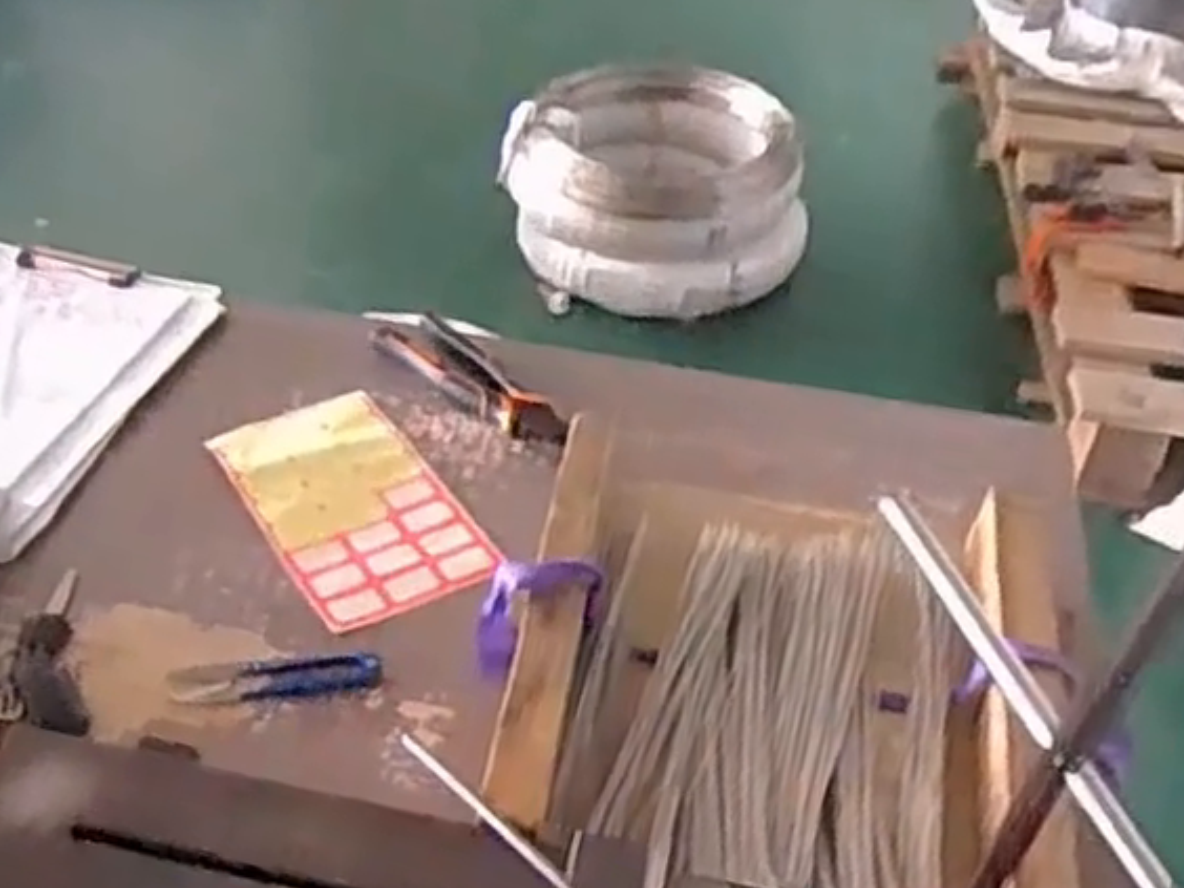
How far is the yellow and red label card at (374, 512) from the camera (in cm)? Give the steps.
Edges: (297, 407), (421, 608)
Physical size ≈ 15.2 cm
Size in the image = √((421 − 297)² + (608 − 407)²) = 236 px
Focal length ≈ 1350 px
Depth = focal length × physical size / size in the image = 1350 × 15.2 / 236 = 86.9 cm
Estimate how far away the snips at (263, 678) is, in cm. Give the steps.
Edges: (172, 687), (383, 669)
Physical size ≈ 11.9 cm
Size in the image = √((383 − 172)² + (687 − 669)²) = 212 px
Depth = focal length × physical size / size in the image = 1350 × 11.9 / 212 = 75.8 cm
